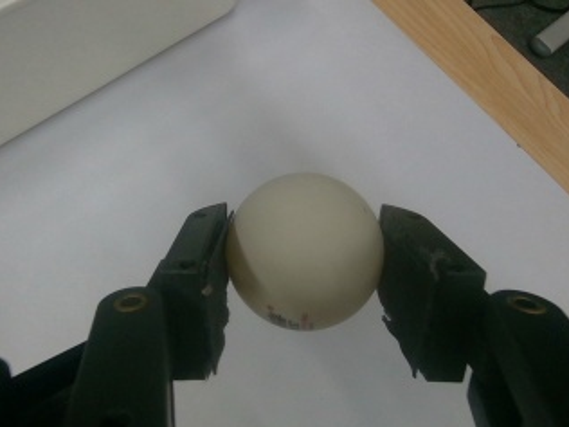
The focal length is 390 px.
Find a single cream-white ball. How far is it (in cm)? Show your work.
Location: (307, 249)
Edge pixels: (227, 252), (382, 252)
Size in the image = 382 - 227 = 155 px
Physical size ≈ 3.7 cm
Distance from the camera = focal length · physical size / size in the image = 390 · 3.7 / 155 = 9.3 cm
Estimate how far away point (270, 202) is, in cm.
9.4
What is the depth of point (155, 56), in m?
0.28
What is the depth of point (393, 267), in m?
0.09
